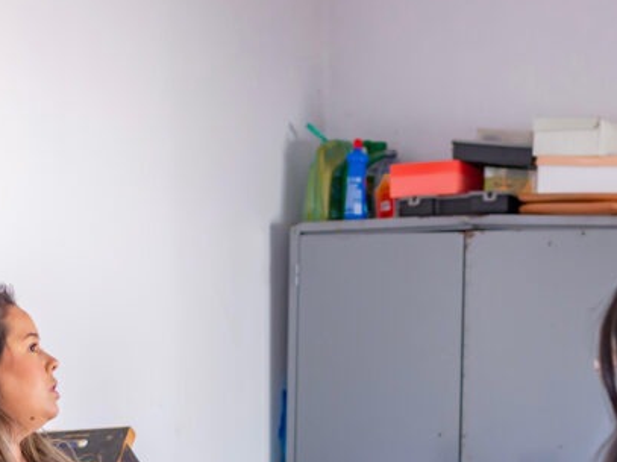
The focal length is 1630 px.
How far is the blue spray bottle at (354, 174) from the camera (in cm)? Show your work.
Edges: (356, 139), (355, 220)
True span ≈ 26.7 cm
Span in pixels = sqrt((356 - 355)^2 + (220 - 139)^2) = 81 px
Depth = focal length * true span / span in pixels = 1630 * 26.7 / 81 = 537.3 cm
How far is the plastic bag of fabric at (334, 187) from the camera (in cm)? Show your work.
Edges: (311, 161), (392, 161)
True span ≈ 27.3 cm
Span in pixels = 392 - 311 = 81 px
Depth = focal length * true span / span in pixels = 1630 * 27.3 / 81 = 549.4 cm
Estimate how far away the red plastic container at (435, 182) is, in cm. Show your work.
Edges: (388, 183), (482, 174)
True span ≈ 30.2 cm
Span in pixels = sqrt((482 - 388)^2 + (183 - 174)^2) = 94 px
Depth = focal length * true span / span in pixels = 1630 * 30.2 / 94 = 523.7 cm
